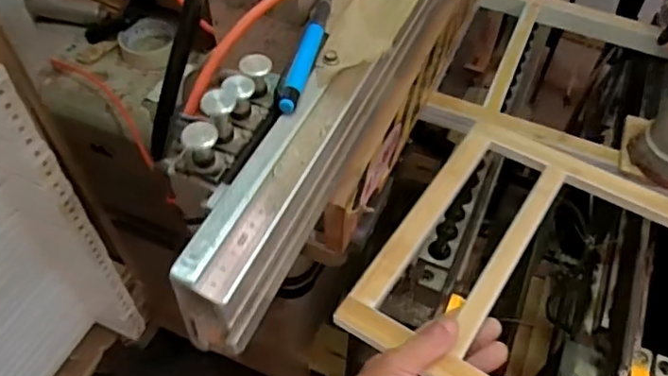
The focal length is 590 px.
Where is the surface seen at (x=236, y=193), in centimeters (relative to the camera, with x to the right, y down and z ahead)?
(-5.2, 0.3, 31.6)

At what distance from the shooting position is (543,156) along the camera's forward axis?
0.598 m

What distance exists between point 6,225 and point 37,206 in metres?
0.073

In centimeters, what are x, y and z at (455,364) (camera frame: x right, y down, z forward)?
(9.6, 13.9, 45.7)

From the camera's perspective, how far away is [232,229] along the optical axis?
30.6cm

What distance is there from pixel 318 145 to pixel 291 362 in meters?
0.945

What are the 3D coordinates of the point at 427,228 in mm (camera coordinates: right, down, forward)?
(88, 38, 548)

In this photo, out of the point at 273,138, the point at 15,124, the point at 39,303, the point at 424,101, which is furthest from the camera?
the point at 39,303

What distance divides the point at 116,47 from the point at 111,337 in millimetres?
448

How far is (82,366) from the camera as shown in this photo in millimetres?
831

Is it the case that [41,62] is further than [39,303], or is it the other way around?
[41,62]

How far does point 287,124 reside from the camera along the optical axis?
0.352m

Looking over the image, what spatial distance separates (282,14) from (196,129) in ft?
0.480

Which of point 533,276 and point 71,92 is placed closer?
point 71,92

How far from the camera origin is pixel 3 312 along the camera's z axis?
692 millimetres

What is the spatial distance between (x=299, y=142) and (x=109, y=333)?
651 millimetres

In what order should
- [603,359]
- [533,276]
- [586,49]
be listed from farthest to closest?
[586,49] → [533,276] → [603,359]

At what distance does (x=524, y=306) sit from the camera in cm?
110.9

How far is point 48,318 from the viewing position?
77.5cm

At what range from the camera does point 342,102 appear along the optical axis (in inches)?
14.92

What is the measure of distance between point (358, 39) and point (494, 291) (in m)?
0.241

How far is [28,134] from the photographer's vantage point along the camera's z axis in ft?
1.730
